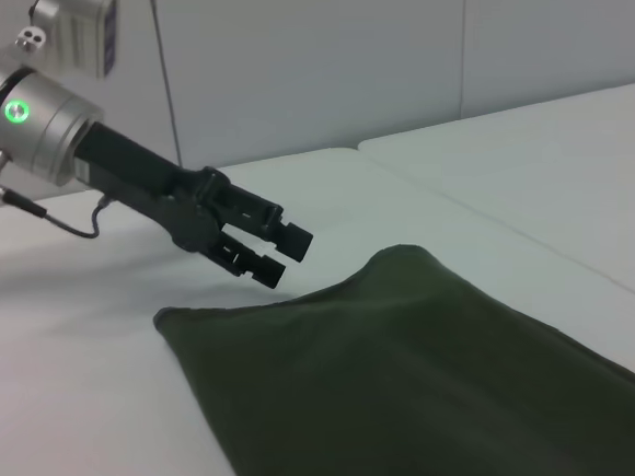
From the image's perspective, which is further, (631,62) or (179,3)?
(631,62)

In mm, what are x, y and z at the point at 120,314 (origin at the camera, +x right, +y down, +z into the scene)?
(-142, 56, 486)

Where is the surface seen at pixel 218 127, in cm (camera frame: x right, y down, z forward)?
(-11.5, -12.9, 77.8)

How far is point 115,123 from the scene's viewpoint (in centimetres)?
72.6

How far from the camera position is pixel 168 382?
0.406 meters

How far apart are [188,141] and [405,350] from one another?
446 millimetres

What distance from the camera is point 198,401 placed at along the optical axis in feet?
1.256

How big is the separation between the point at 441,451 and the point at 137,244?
1.173 feet

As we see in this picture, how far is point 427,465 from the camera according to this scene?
329 millimetres

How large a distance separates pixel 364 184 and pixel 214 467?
419 millimetres

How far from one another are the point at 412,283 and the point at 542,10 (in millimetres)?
597

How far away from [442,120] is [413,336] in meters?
0.546

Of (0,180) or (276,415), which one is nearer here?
(276,415)

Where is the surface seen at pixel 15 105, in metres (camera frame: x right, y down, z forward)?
(-0.191, -0.084, 0.431)

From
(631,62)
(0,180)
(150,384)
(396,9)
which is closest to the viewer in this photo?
(150,384)

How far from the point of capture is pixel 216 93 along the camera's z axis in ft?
2.498

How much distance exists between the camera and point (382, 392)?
1.250 ft

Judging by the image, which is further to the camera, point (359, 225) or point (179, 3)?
point (179, 3)

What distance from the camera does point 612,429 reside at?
0.343m

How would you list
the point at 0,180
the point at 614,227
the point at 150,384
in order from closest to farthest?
the point at 150,384
the point at 614,227
the point at 0,180

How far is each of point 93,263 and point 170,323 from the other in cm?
14.3

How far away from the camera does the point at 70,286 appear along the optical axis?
532 mm

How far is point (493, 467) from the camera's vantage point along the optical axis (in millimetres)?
325
